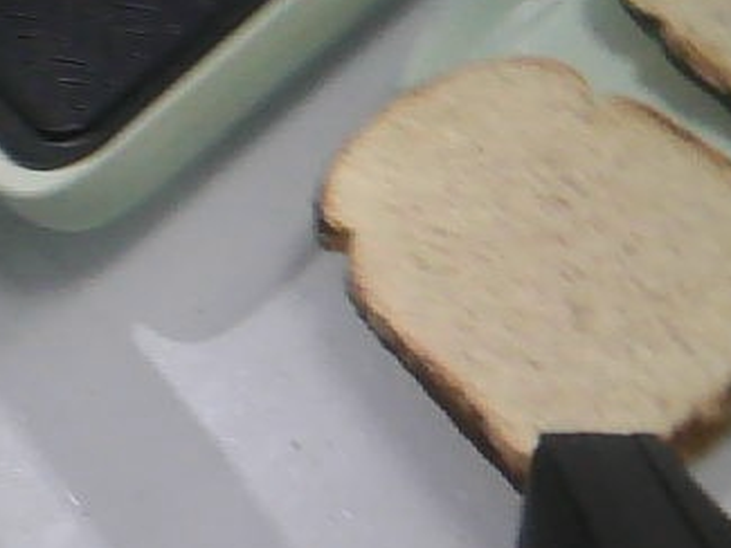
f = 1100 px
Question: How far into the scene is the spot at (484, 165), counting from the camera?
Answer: 32.6 cm

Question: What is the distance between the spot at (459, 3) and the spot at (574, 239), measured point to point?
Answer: 10.2 cm

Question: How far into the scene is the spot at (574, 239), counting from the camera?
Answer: 30.7 cm

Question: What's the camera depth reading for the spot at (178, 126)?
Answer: 34.1 cm

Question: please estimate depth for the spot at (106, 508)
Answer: 33.6 cm

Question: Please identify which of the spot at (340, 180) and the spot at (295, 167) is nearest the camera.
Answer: The spot at (340, 180)

